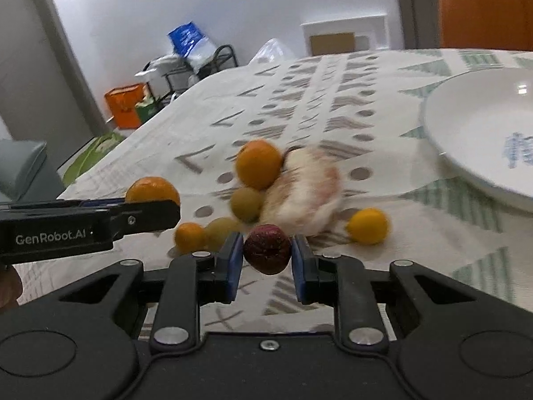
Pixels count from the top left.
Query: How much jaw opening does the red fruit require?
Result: 2 cm.
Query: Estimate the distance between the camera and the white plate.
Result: 23 cm.
